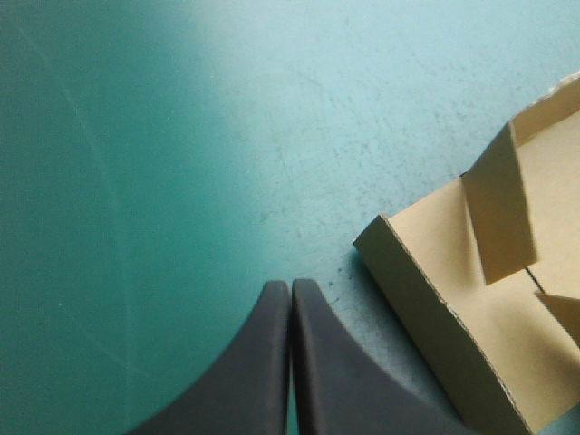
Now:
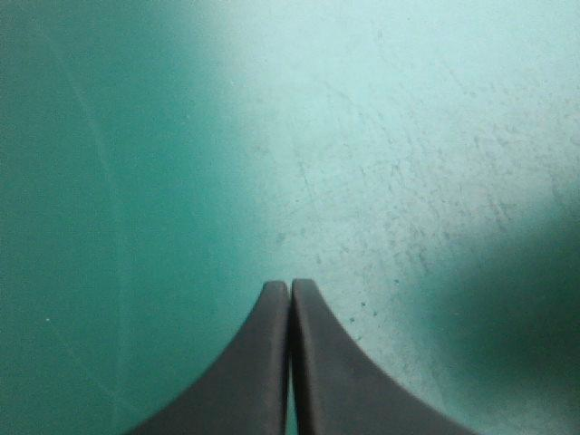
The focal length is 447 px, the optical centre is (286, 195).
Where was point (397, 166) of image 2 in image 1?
[366, 145]
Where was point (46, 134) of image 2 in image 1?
[42, 136]
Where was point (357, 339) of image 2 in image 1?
[336, 301]
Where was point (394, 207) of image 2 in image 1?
[365, 182]
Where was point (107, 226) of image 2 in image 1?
[106, 216]
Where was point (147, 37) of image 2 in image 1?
[128, 38]
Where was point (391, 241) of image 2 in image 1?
[363, 213]
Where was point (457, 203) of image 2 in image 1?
[421, 175]
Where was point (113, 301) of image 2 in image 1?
[117, 283]
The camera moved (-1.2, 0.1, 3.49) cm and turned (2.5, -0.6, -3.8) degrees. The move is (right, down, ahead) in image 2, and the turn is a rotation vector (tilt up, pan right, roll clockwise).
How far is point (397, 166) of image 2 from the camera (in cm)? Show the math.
Same point in image 1: (366, 145)
Lens distortion: small
Corrected for the turn = (366, 145) rotated by (-2.5, 0.6, 3.8) degrees = (373, 170)
Parallax in x = 373 − 397 = -24 px
Pixels from centre = 373 − 286 = 87 px
Depth = (focal length × move right − pixels from centre × move ahead) / parallax = (447 × (-1.2) − 87 × 3.49) / (-24) = (-536.4 − 303.63) / (-24) = -840.03 / (-24) = 35.0 cm
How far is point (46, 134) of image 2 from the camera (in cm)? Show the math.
Same point in image 1: (42, 136)
Lens distortion: small
Corrected for the turn = (42, 136) rotated by (-2.5, 0.6, 3.8) degrees = (53, 140)
Parallax in x = 53 − 46 = 7 px, too small to triangulate
Depth by eye ≈ 36.8 cm
